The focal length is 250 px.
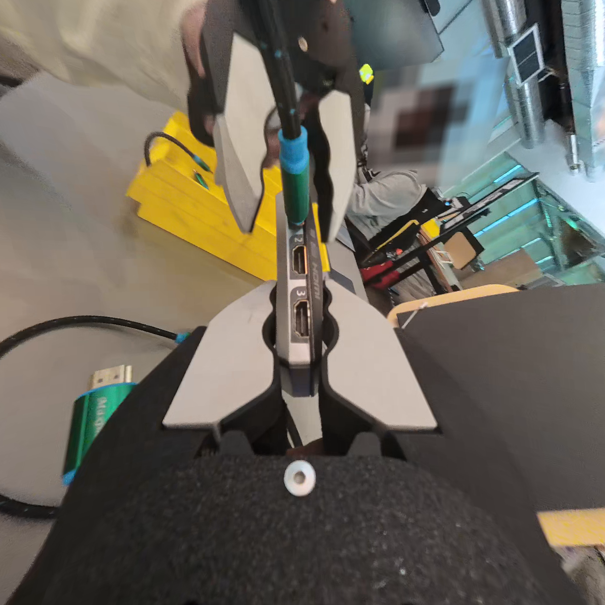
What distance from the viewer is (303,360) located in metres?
0.09

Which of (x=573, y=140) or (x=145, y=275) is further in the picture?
(x=573, y=140)

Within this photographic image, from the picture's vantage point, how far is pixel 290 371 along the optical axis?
9.0cm

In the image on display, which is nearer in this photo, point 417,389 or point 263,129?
point 417,389

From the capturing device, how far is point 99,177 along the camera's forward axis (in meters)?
0.33

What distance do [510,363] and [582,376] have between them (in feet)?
0.28

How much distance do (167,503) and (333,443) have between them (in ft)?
0.84

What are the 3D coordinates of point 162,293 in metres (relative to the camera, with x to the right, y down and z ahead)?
(-0.174, -0.011, 0.315)

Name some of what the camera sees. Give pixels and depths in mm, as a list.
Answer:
- switch (298,314): 98 mm
- loose green connector (95,422): 201 mm

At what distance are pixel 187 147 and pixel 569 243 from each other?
717.2 centimetres

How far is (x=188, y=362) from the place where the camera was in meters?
0.08

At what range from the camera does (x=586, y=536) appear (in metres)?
0.27

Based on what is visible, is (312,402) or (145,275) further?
(312,402)

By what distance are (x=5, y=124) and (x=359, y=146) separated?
1.294ft

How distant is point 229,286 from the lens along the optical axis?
1.314ft

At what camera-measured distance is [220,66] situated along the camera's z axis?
12.2cm

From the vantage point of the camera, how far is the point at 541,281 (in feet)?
5.15

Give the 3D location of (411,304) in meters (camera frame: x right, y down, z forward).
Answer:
(0.203, 0.004, 0.475)
